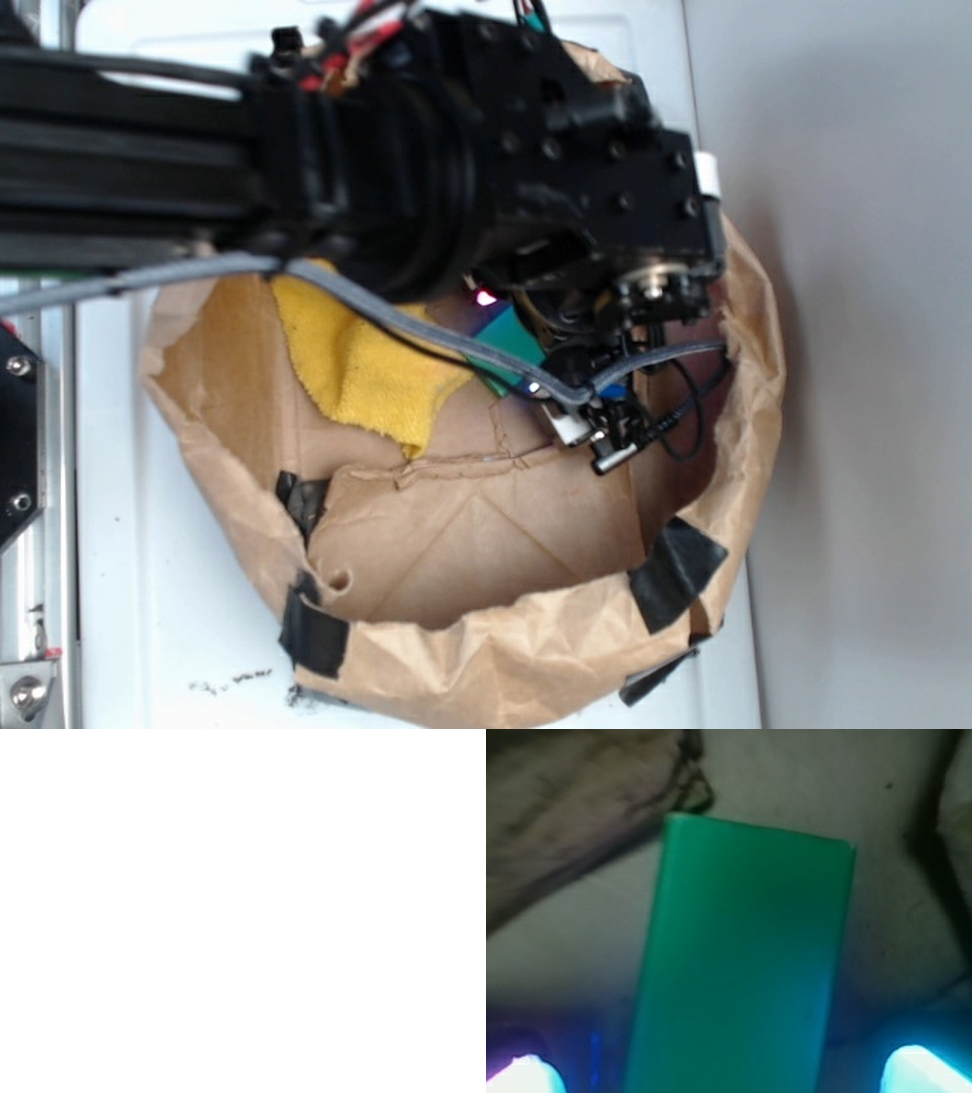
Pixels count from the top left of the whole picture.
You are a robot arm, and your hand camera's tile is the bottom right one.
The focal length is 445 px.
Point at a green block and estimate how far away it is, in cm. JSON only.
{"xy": [736, 1015], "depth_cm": 6.7}
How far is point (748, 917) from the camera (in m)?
0.07
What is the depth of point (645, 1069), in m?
0.07
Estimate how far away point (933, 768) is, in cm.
7.8
